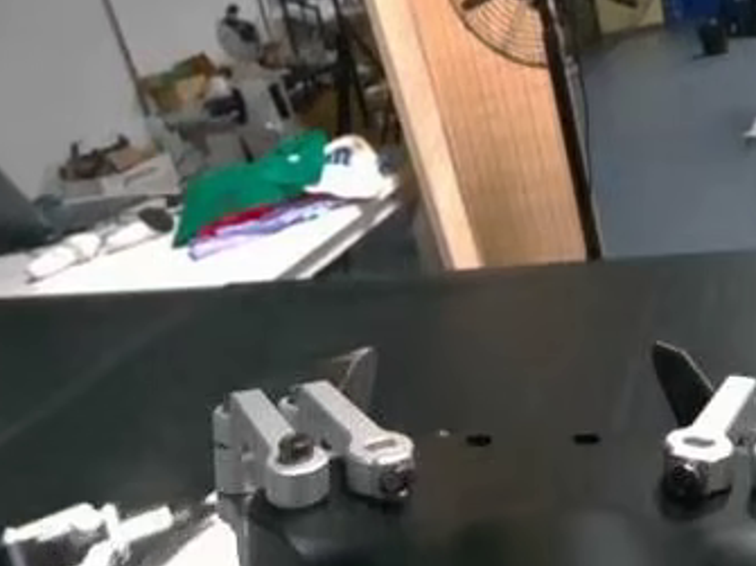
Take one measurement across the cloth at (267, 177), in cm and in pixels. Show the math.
Actual span ~ 25.9 cm
Endpoints: (183, 213), (320, 155)
Apparent span = sqrt((320 - 183)**2 + (213 - 155)**2) = 149 px
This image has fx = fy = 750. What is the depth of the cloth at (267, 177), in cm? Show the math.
Distance from the camera = focal length * actual span / apparent span = 750 * 25.9 / 149 = 130.4 cm
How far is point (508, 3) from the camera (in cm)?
186.6
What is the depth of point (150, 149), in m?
3.722
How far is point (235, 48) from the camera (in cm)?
306.4
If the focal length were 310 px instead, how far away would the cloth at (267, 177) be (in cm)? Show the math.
Distance from the camera = focal length * actual span / apparent span = 310 * 25.9 / 149 = 53.9 cm
